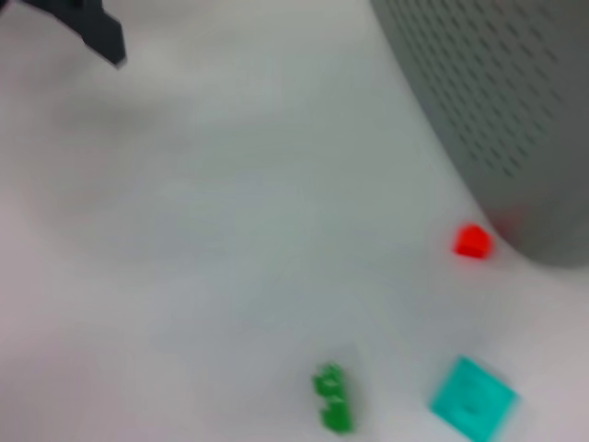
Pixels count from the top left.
Q: How wide does the red block located at (471, 241) measure (millimetres)? No need to be exact.
A: 21 millimeters.
Q: How distant is the red block located at (471, 241) from the green block located at (331, 409)?
(A) 55 millimeters
(B) 118 millimeters
A: (B)
Q: distance from camera to the teal block located at (471, 399)?
(A) 164 millimeters
(B) 93 millimeters
(C) 53 millimeters
(D) 287 millimeters
A: (D)
Q: Quick one: depth of the red block located at (471, 241)?
(A) 168 millimeters
(B) 309 millimeters
A: (B)
